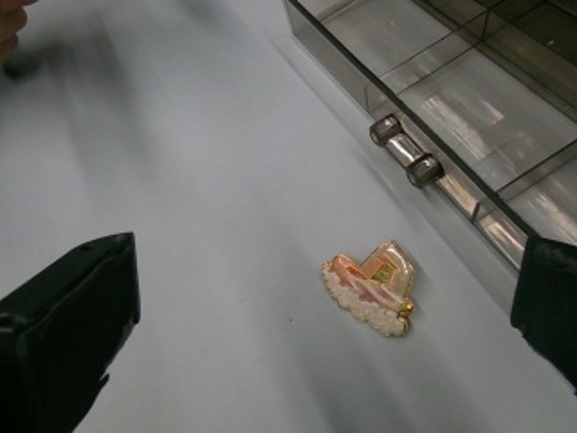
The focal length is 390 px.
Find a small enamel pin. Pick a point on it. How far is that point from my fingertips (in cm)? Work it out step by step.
Where the fingertips would meet: at (315, 239), depth ~ 11.2 cm
Small enamel pin: at (368, 285), depth ~ 14.6 cm
Ahead = object depth - fingertip depth = 14.6 - 11.2 = 3.4 cm
Right of the fingertips ~ 2.3 cm
Down from the fingertips ~ 1.9 cm
Straight-line distance = sqrt(ahead**2 + right**2 + down**2) = sqrt(3.4**2 + 2.3**2 + 1.9**2) = 4.5 cm
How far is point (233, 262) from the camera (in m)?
0.173
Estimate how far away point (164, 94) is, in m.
0.234
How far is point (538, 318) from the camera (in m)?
0.081
